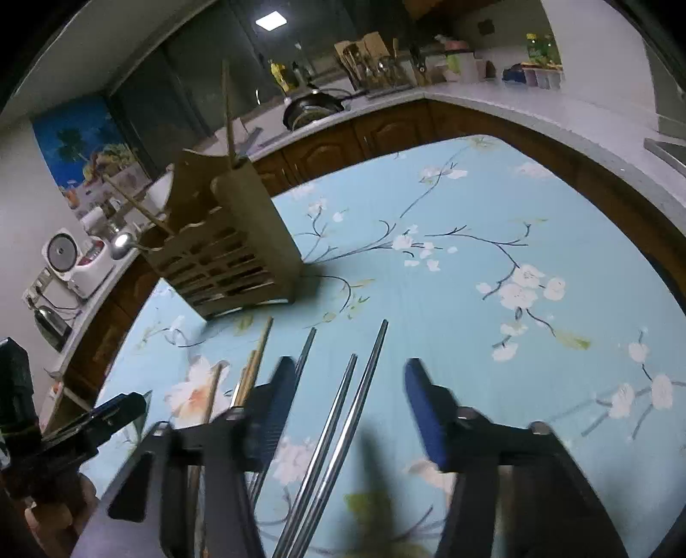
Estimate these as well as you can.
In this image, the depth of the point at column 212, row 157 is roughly 20.1 cm.
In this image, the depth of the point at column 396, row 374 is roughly 15.4 cm.
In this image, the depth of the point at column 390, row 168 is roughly 37.8 cm.
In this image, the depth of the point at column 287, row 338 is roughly 21.2 cm.
